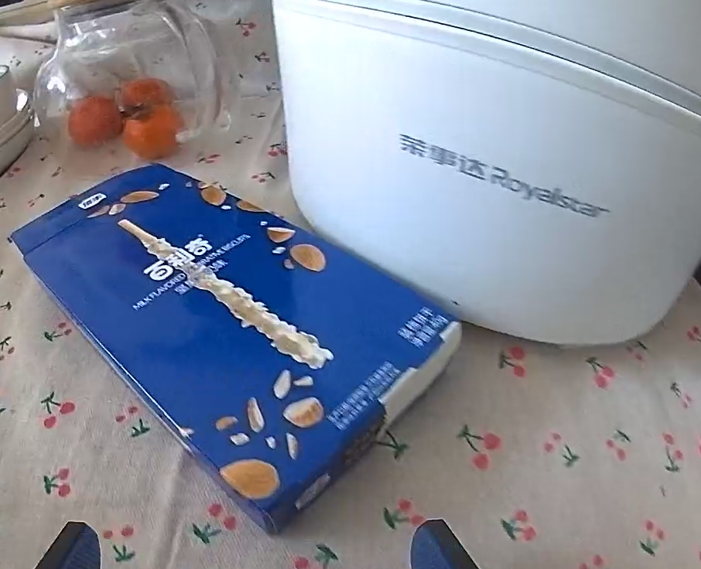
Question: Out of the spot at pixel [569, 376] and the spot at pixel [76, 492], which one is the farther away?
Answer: the spot at pixel [569, 376]

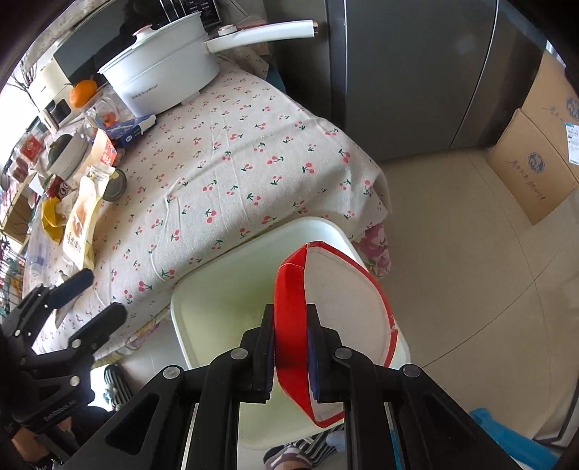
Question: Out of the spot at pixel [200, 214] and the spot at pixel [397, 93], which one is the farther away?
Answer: the spot at pixel [397, 93]

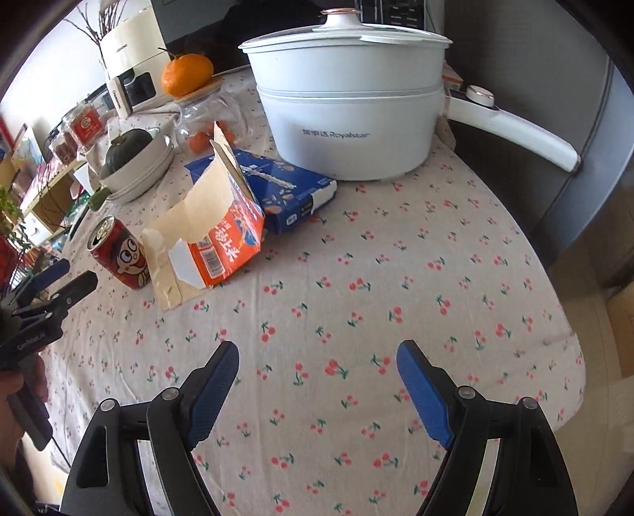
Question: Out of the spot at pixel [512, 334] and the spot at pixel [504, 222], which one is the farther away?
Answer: the spot at pixel [504, 222]

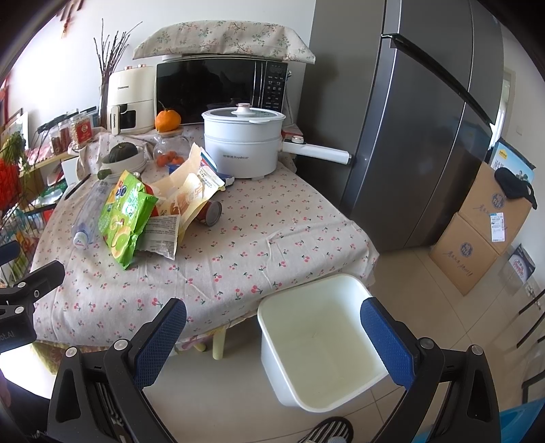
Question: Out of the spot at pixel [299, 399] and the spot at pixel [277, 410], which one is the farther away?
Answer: the spot at pixel [277, 410]

